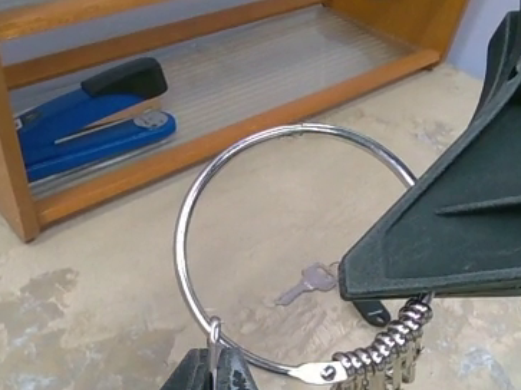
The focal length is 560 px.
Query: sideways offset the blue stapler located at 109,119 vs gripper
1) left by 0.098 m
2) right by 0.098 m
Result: 1
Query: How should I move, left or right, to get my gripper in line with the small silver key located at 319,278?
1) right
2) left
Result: 1
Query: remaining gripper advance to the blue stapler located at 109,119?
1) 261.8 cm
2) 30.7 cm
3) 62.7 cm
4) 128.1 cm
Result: 2
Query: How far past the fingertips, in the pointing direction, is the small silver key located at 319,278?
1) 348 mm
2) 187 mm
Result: 2
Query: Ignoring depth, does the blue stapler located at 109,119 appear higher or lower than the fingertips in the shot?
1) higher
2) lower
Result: 1
